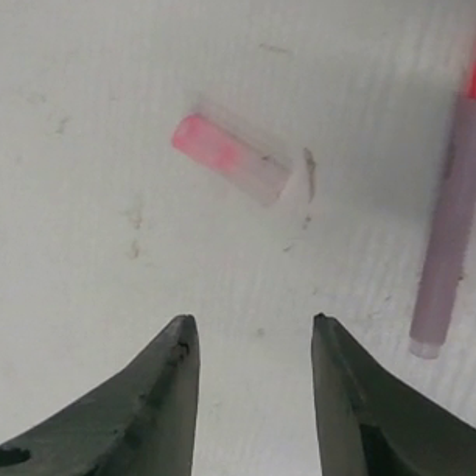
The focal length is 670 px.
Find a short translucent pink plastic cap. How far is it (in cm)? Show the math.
Location: (259, 171)
Opposite edges: (180, 122), (284, 188)
Size in pixels = sqrt((284 - 180)^2 + (188 - 122)^2) = 123 px
True size: about 4.0 cm
Distance = focal length * true size / size in pixels = 670 * 4.0 / 123 = 21.8 cm
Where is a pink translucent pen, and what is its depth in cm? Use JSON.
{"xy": [473, 111], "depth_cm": 18.9}
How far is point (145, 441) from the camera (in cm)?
8.2
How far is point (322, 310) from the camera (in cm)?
22.8
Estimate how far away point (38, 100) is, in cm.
24.4
